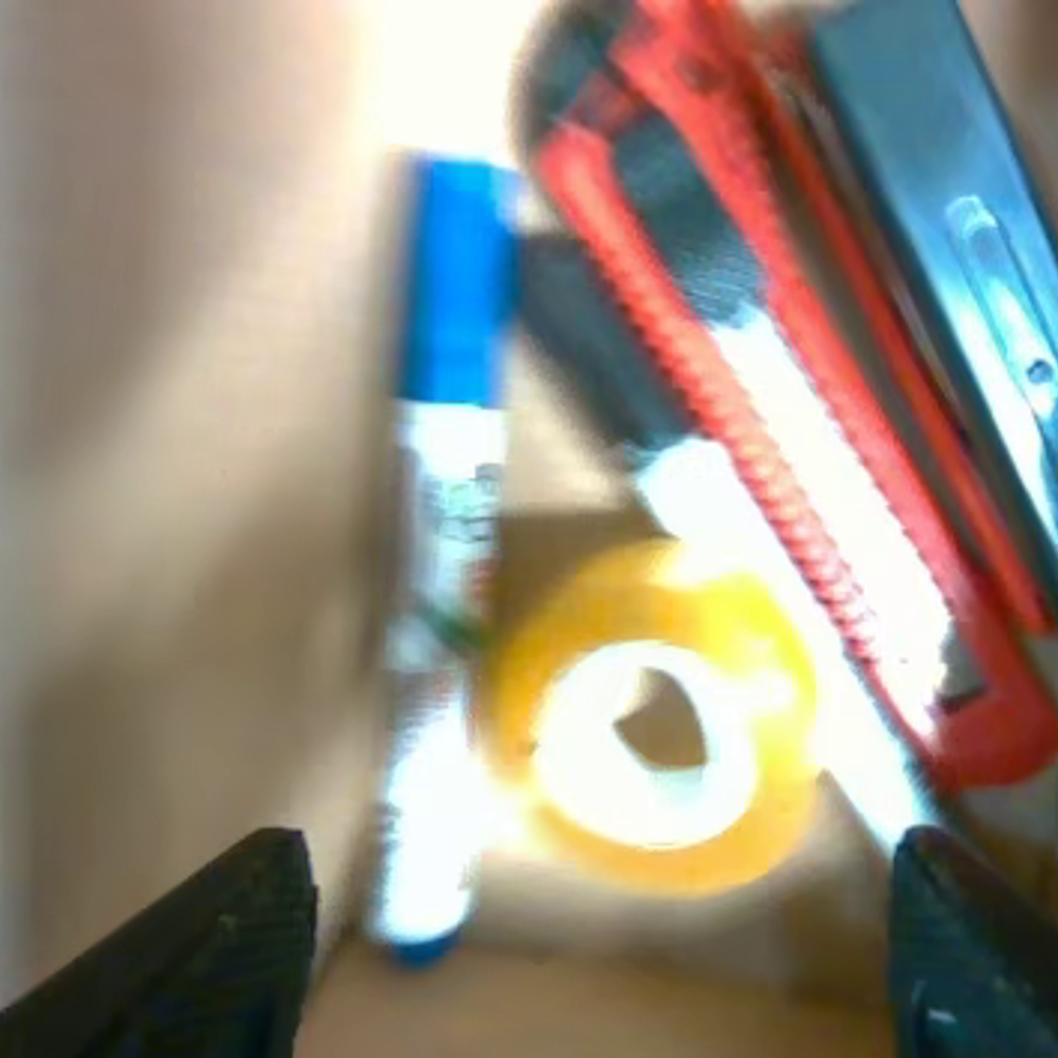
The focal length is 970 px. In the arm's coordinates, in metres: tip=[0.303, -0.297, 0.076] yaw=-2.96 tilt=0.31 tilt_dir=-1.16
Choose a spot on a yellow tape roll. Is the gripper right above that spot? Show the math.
Yellow tape roll: at (659, 611)
Going straight down, the gripper lands at: (608, 674)
Offset right in the image ≈ 0.008 m
Offset up in the image ≈ 0.012 m
Image right, in the arm's axes = (cos(yaw), sin(yaw)) = (cos(-2.96), sin(-2.96)) = (-0.984, -0.181)
Image up, in the arm's axes = (-sin(yaw), cos(yaw)) = (0.181, -0.984)
Move = offset right × image right + offset up × image up = 0.008 × (-0.984, -0.181) + 0.012 × (0.181, -0.984) = (-0.006, -0.013) m
Goal = tip + move = (0.303, -0.297) + (-0.006, -0.013) = (0.297, -0.310) m
Distance to move = √((-0.006)² + (-0.013)²) = 0.014 m
Lined up (within 0.02 m)? 0.014 < 0.02, so yes
